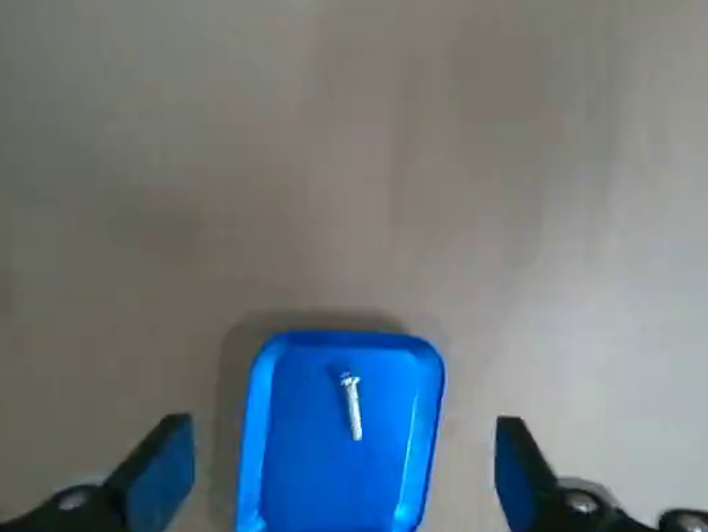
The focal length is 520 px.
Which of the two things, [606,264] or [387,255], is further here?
[606,264]

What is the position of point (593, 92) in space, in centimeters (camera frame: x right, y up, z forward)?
(12.2, 8.9, 25.5)

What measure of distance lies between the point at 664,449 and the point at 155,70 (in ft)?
1.13

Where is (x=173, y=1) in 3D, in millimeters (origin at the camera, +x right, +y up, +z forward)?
(-73, 107, 208)

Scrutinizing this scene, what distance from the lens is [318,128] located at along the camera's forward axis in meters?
0.23

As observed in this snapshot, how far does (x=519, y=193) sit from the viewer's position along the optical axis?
25.5 cm

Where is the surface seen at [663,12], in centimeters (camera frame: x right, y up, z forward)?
(16.0, 13.1, 25.6)

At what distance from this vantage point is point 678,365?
0.30 m

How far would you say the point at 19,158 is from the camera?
0.676 feet

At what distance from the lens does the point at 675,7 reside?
0.841ft

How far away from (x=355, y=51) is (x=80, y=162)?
0.12 metres

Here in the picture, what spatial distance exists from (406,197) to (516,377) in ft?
0.38

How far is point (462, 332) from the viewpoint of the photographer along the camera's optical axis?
0.860 feet

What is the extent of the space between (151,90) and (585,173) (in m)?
0.21

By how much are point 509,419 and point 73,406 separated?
0.19 metres

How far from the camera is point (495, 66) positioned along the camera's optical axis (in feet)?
0.79

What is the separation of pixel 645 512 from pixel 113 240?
33.4 centimetres

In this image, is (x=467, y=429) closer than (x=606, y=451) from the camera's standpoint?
Yes

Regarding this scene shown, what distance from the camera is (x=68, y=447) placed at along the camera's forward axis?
9.05 inches

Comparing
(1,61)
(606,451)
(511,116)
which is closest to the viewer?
(1,61)

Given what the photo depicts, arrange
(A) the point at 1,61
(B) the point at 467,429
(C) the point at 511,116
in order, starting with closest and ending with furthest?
(A) the point at 1,61, (C) the point at 511,116, (B) the point at 467,429

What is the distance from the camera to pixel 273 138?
225 mm

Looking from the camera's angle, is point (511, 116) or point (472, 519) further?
point (472, 519)
